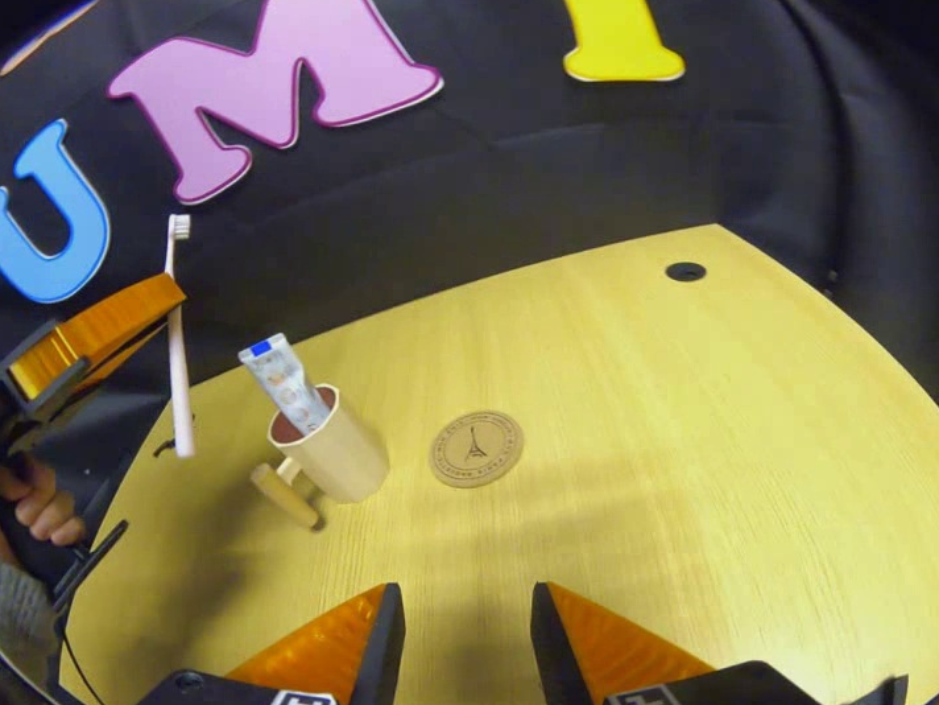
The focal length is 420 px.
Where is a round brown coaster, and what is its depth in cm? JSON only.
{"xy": [478, 449], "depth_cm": 38.7}
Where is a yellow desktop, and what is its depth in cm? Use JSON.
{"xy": [667, 449], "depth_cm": 30.8}
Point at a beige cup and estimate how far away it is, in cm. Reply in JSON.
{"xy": [338, 449], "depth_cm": 35.7}
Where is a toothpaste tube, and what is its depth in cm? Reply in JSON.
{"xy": [284, 379], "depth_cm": 33.7}
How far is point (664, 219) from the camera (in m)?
0.538
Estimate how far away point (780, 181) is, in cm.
42.9
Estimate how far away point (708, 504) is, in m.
0.258
